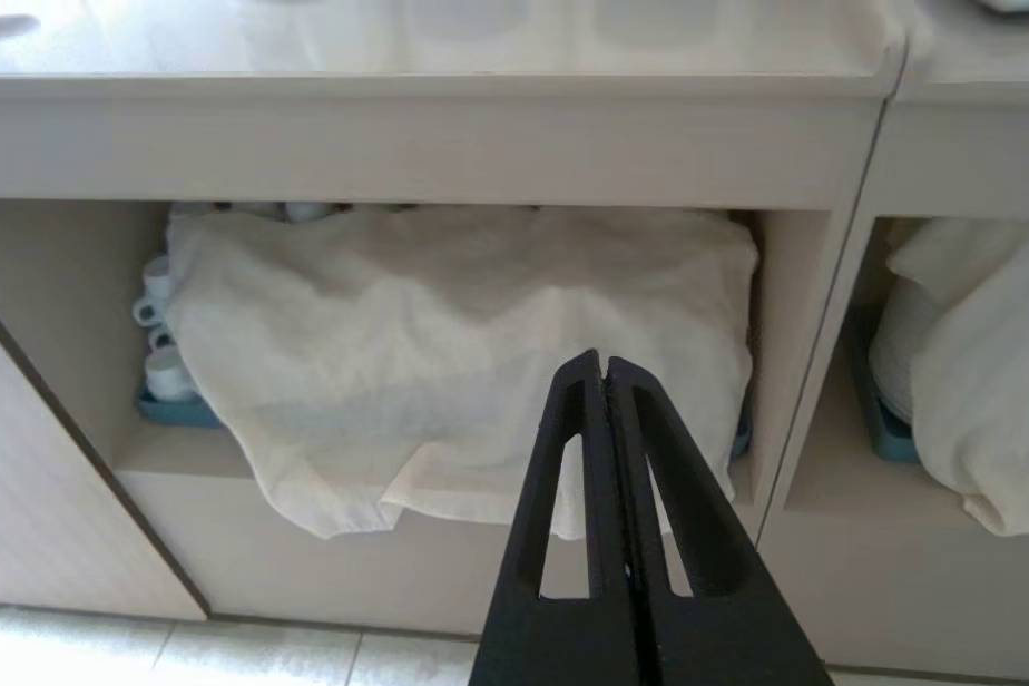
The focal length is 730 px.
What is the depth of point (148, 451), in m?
0.94
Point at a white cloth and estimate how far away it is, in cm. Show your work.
Location: (379, 326)
Edges: (194, 379), (747, 352)
Apparent size = √((747 − 194)² + (379 − 352)²) = 554 px
Actual size ≈ 66.4 cm
Depth = focal length × actual size ÷ apparent size = 730 × 66.4 ÷ 554 = 87.5 cm
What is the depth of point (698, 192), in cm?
56.5
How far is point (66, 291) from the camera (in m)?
0.84
